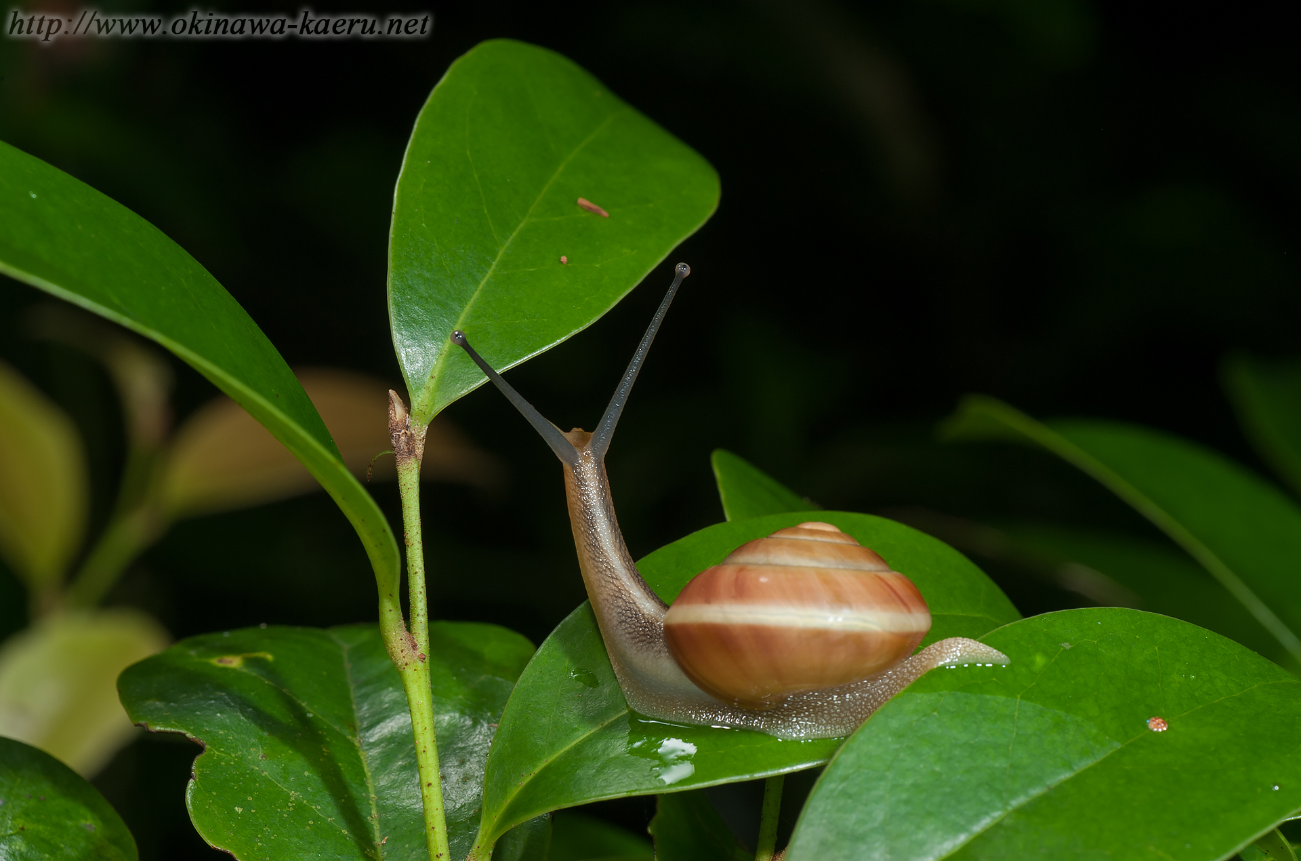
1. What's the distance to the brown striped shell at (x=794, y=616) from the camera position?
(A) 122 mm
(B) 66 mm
(A) 122 mm
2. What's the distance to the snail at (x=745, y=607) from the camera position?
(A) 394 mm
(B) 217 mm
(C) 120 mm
(C) 120 mm
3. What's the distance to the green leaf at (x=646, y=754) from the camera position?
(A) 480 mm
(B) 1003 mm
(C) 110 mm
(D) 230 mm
(C) 110 mm
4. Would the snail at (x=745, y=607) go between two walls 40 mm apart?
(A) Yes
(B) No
(A) Yes
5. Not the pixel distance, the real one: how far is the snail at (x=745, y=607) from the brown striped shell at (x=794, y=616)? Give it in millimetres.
5 mm.
